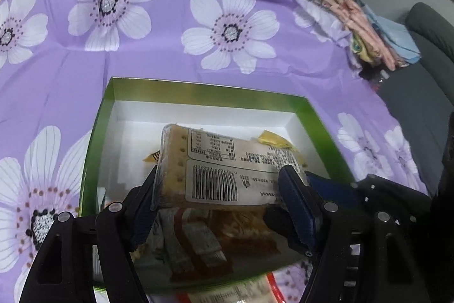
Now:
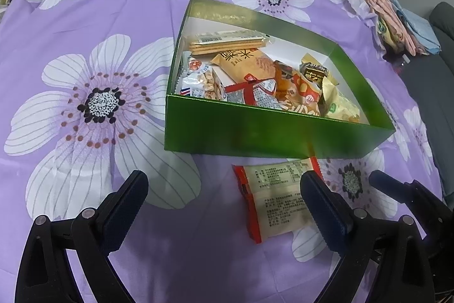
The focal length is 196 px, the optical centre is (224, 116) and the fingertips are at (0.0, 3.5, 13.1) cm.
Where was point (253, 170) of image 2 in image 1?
[197, 298]
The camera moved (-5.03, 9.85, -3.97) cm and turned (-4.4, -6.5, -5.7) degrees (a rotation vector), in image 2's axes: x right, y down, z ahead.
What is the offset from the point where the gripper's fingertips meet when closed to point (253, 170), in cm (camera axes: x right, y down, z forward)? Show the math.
Match in image 1: (197, 298)
Lens distortion: too large to triangulate
Estimated depth ≈ 16.9 cm
Right of the camera = (x − centre x) × depth / focal length = (253 − 224) × 16.9 / 196 = 2.5 cm
Down from the camera = (y − centre y) × depth / focal length = (170 − 116) × 16.9 / 196 = 4.7 cm
From the fingertips = (right, down, depth) − fingertips = (2.5, 4.7, 16.9) − (0.0, 3.5, 13.1) = (2.5, 1.2, 3.8) cm
Between the fingers? no
